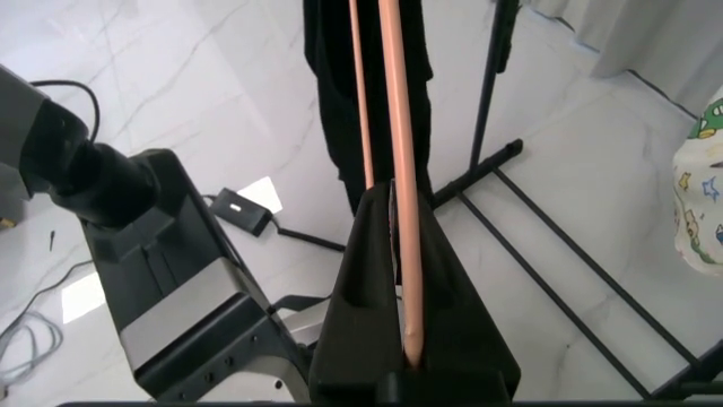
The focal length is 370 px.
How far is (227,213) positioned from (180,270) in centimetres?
83.7

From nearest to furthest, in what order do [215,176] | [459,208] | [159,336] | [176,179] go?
[159,336] → [176,179] → [459,208] → [215,176]

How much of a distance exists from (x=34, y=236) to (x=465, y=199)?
1585 mm

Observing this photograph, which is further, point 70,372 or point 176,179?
point 70,372

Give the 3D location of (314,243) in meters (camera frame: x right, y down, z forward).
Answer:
(-0.141, 0.131, 1.164)

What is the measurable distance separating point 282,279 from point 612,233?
0.980 metres

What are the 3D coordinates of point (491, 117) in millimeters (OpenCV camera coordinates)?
(466, -299, 1275)

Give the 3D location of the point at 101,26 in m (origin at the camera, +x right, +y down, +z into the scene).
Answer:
(-1.399, -0.952, 1.948)

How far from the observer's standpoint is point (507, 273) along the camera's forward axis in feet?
3.404

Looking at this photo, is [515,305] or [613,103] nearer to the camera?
[515,305]

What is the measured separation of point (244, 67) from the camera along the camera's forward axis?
5.234ft

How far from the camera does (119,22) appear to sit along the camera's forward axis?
76.26 inches

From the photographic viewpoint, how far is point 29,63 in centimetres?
192.2

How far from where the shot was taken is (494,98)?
130.5 centimetres

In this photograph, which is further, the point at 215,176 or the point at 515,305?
the point at 215,176

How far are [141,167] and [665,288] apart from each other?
1222 millimetres

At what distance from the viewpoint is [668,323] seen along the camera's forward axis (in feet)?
2.983

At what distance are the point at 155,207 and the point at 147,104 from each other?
1.402m

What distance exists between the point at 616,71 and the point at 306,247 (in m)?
1.205

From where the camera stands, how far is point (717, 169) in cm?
39.0

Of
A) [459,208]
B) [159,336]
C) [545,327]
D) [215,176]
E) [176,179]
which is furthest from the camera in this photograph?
[215,176]

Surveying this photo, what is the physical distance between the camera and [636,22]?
1.097 m

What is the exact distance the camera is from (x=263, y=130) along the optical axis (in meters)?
1.414
